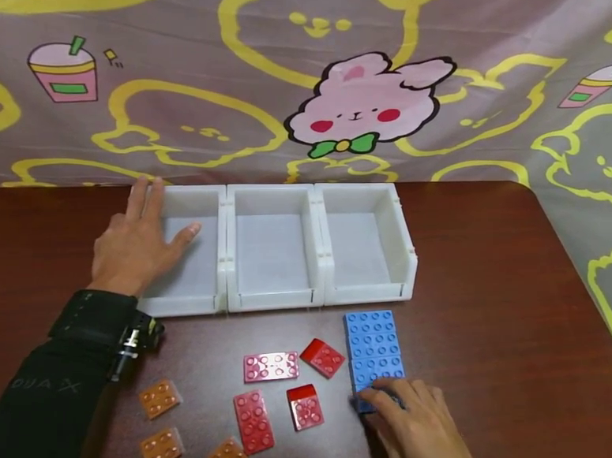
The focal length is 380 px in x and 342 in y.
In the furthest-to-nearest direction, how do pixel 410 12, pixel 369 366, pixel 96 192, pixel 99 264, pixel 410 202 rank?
pixel 410 202
pixel 96 192
pixel 369 366
pixel 99 264
pixel 410 12

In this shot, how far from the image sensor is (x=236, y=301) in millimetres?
471

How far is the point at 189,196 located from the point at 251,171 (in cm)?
10.5

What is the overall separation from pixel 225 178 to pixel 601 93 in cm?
55.1

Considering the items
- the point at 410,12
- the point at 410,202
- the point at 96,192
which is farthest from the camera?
the point at 410,202

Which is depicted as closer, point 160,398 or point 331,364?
point 160,398

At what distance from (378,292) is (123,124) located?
0.39 meters

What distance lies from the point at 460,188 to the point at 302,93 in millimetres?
403

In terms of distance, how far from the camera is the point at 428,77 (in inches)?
16.62

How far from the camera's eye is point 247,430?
42.0 cm

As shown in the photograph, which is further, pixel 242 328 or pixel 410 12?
pixel 242 328

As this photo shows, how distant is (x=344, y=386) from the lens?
1.539 feet

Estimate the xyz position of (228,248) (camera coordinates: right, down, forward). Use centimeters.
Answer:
(-9.5, 2.6, 46.7)

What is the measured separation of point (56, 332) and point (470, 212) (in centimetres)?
61.2

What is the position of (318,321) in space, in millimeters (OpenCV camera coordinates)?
(17, 136, 509)

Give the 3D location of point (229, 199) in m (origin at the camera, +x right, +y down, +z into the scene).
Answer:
(-0.101, -0.044, 0.502)

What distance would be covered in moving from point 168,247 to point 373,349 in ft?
0.94

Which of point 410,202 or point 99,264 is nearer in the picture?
point 99,264

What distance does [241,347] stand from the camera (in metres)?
0.48

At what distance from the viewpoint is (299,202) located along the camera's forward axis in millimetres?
590

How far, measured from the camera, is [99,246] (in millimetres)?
431

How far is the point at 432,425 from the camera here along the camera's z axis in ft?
1.18

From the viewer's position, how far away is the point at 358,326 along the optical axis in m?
0.49
